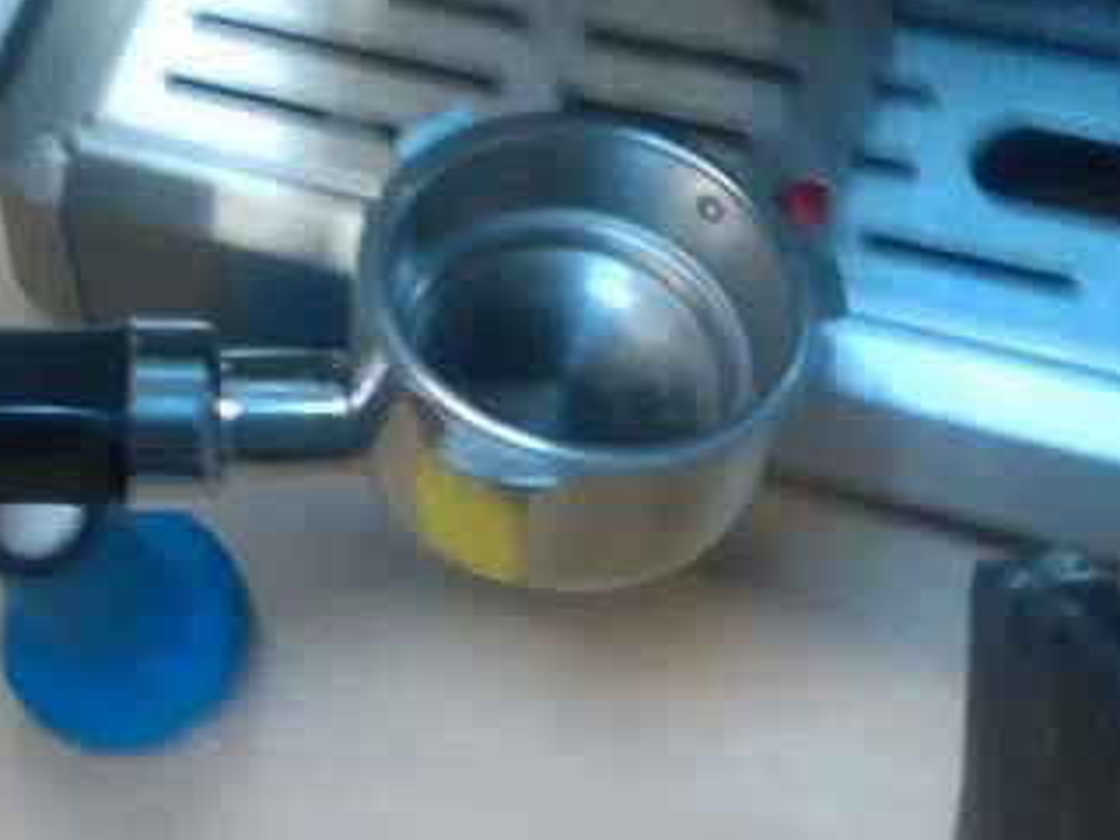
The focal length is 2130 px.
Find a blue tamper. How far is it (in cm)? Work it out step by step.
Position in the image: (127, 617)
Edge pixels: (1, 628), (250, 628)
Span in the image = 250 - 1 = 249 px
Physical span: about 4.8 cm
Depth = focal length * physical span / span in the image = 2130 * 4.8 / 249 = 41.1 cm
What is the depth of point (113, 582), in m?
0.380
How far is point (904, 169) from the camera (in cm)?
38.1
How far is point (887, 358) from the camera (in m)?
0.369
